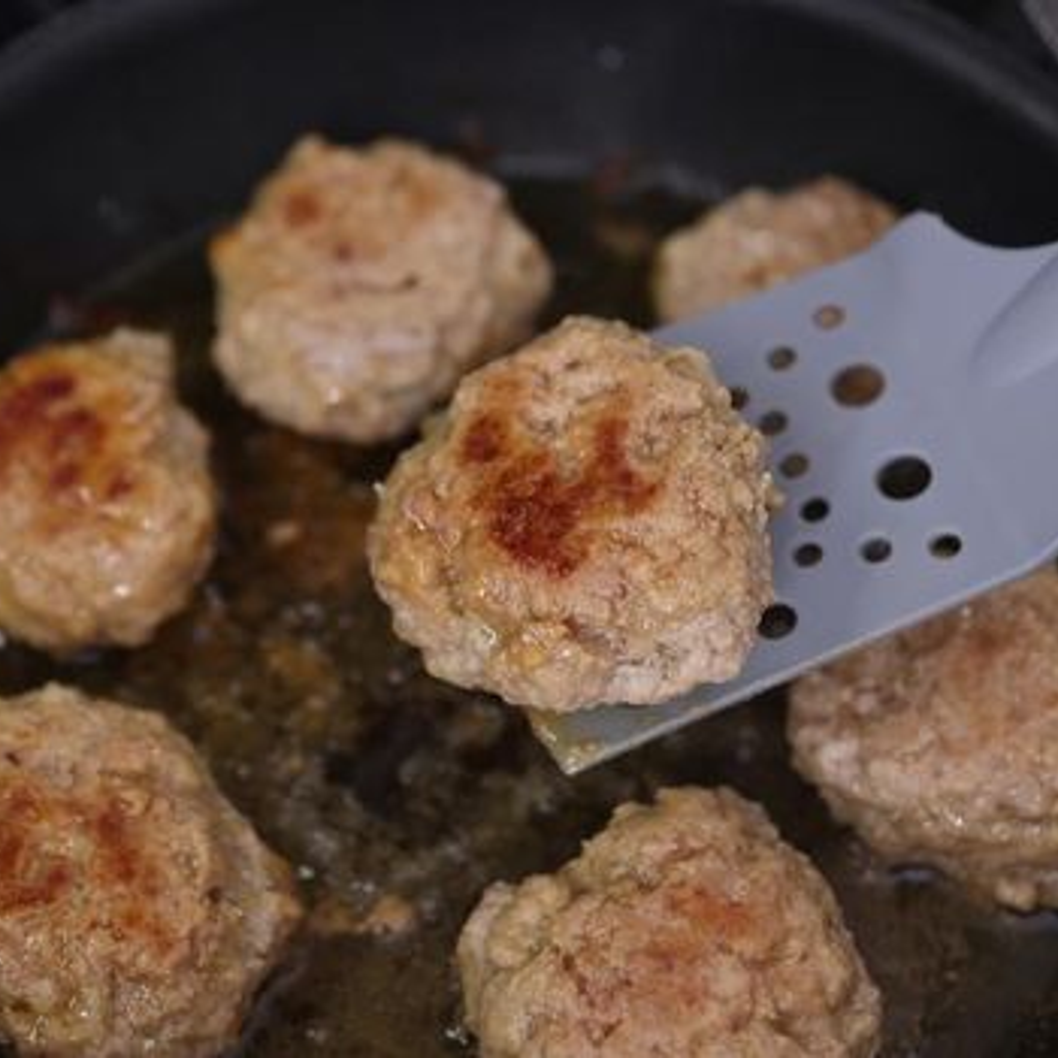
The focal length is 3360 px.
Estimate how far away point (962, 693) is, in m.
0.529
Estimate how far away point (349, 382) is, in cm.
56.3
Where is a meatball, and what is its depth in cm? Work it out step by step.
Pixel: (581, 524)
Edges: (394, 618), (760, 436)
Size in pixels = √((760 - 394)² + (618 - 436)²) = 409 px
Physical size ≈ 6.0 cm
Depth = focal length · physical size / size in pixels = 3360 · 6.0 / 409 = 49.3 cm
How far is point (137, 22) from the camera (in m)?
0.554
